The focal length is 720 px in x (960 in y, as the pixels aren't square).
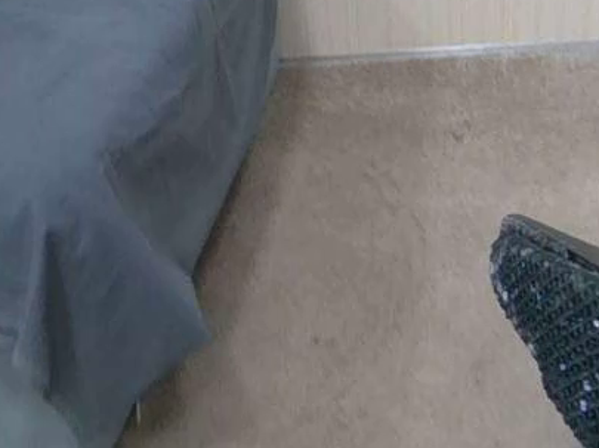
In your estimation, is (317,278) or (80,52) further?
(317,278)

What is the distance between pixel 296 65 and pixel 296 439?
0.654 metres

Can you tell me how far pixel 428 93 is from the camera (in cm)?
115.3

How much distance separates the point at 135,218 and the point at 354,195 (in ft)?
1.467

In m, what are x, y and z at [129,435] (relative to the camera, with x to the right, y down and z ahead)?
(-0.180, 0.168, 0.749)

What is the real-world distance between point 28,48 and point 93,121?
0.563 ft

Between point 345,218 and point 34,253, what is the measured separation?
50.7 centimetres

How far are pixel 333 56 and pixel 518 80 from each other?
0.981ft

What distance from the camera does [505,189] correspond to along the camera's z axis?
972mm

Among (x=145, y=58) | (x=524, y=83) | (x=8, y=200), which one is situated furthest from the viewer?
(x=524, y=83)

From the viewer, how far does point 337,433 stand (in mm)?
731

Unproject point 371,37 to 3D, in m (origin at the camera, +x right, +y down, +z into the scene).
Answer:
(0.116, -0.236, 1.254)

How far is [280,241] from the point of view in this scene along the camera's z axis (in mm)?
948

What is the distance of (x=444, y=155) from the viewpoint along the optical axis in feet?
3.410

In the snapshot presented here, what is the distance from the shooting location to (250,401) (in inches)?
30.28

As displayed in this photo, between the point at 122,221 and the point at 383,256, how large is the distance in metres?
0.417

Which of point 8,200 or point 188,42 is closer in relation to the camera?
point 8,200

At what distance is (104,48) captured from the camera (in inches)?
26.73

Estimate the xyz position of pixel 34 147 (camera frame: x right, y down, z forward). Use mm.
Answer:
(-217, -47, 563)

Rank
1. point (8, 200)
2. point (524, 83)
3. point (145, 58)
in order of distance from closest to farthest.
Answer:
point (8, 200) < point (145, 58) < point (524, 83)

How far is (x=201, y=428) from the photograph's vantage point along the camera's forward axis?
2.449 feet

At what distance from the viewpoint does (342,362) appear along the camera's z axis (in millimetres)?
791
